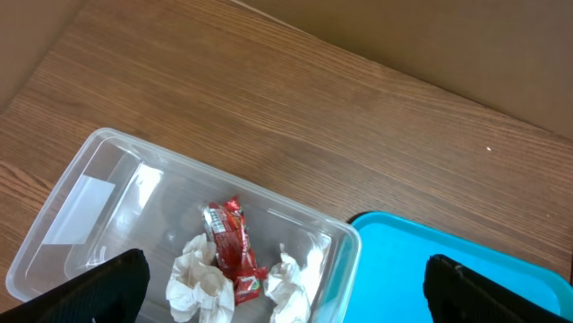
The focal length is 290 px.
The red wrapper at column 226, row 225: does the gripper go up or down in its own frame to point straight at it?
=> down
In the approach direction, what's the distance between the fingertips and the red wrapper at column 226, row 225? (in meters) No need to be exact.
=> approximately 0.22 meters
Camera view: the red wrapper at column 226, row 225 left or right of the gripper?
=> left
